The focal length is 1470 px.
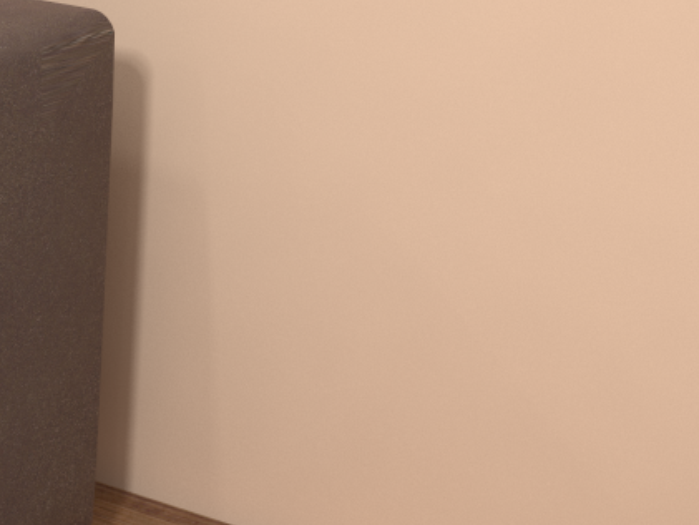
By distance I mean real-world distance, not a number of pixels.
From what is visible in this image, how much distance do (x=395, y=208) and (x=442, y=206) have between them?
0.20 feet

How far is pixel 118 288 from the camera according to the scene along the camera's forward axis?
208cm

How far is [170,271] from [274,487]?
1.10ft

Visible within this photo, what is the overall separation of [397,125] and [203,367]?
466 mm

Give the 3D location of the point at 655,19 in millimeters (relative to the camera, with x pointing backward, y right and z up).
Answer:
(-1687, 344, 276)

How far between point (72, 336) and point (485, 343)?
52 cm

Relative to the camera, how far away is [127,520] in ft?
6.87

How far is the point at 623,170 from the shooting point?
69.0 inches

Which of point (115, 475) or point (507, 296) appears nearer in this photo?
point (507, 296)

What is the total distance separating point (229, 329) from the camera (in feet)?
6.64

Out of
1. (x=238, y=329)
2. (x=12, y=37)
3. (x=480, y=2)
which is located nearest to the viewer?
(x=12, y=37)

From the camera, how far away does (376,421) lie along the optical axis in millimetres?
1979

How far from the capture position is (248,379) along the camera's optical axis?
2036 millimetres

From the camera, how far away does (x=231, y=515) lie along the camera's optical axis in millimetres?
2113

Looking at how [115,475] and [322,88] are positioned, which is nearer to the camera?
[322,88]

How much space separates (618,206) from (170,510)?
0.80 metres

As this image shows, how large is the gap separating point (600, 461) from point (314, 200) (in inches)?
18.9

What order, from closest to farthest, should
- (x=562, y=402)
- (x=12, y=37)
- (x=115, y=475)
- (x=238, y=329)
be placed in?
(x=12, y=37)
(x=562, y=402)
(x=238, y=329)
(x=115, y=475)

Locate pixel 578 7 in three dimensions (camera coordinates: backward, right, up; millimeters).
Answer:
(-1716, 264, 295)

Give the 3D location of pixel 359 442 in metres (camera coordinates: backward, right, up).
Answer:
(-2.00, 0.01, -0.24)

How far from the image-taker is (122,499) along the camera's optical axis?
7.05 feet

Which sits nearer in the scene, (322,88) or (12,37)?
(12,37)

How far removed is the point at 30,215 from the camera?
63.5 inches
